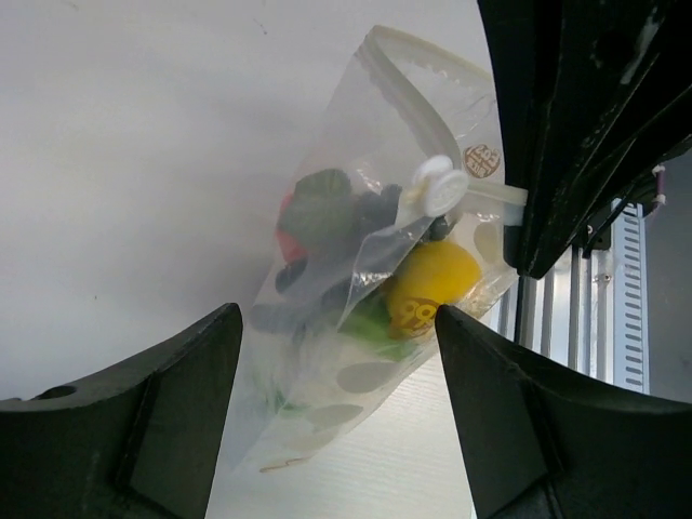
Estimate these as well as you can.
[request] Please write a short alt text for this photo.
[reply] A clear plastic bag holding yellow, green, red and dark items, seen between black gripper parts against a white surface.
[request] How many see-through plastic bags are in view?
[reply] Just one
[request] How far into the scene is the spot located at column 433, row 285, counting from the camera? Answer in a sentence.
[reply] The image puts the spot located at column 433, row 285 at a depth of 14.4 centimeters.
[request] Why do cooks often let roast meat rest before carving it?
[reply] Resting helps the meat hold on to its juices when it is cut.
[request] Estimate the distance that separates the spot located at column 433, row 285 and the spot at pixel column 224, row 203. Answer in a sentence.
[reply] A straight line from the spot located at column 433, row 285 to the spot at pixel column 224, row 203 would be 29.1 centimeters long.
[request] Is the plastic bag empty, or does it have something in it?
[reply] The bag has several colourful items in it.
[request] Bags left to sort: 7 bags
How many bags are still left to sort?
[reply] There are 7 bags left to sort.
